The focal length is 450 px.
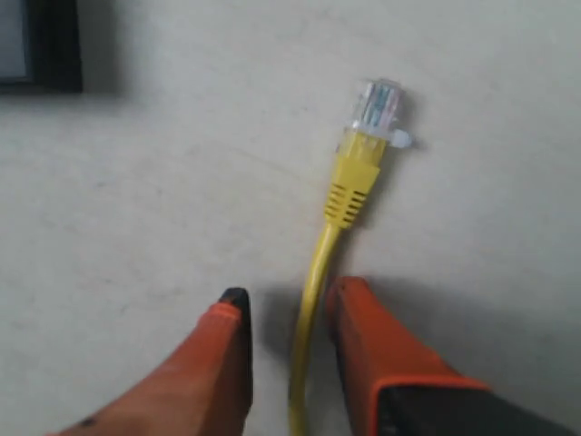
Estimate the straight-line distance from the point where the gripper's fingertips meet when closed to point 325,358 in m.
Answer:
0.023

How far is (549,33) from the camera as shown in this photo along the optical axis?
0.390 feet

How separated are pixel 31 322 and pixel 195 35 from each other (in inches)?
3.85

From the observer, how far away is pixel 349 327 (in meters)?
0.098

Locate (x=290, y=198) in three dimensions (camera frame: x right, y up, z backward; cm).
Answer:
(0.0, 0.0, -12.8)

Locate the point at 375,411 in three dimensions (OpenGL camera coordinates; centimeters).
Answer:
(1.5, -3.6, -7.7)

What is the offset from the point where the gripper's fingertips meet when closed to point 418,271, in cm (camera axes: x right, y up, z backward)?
(3.6, 1.3, -1.0)

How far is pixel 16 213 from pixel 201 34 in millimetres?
74

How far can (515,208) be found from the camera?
0.415ft

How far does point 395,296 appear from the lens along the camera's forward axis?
13.2 cm

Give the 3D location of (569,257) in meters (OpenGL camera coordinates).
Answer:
(0.079, -0.016, -0.128)

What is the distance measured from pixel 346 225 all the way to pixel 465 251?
0.037 meters

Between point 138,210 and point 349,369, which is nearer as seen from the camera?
point 349,369

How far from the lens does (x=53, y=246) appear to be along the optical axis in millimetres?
132

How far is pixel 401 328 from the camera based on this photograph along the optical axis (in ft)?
0.297

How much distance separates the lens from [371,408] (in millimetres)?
79

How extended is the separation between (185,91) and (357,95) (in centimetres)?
4.7

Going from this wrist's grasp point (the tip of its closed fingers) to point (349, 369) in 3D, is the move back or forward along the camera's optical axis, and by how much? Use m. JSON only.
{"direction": "back", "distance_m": 0.018}

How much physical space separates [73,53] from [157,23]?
0.077ft

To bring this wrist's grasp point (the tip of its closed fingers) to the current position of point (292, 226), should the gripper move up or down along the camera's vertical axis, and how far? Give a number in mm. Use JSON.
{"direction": "up", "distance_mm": 26}

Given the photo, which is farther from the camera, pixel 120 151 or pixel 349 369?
pixel 120 151

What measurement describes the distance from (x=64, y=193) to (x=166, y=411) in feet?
0.281

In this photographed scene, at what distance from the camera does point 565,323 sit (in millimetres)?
131

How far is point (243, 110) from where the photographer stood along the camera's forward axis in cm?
12.4
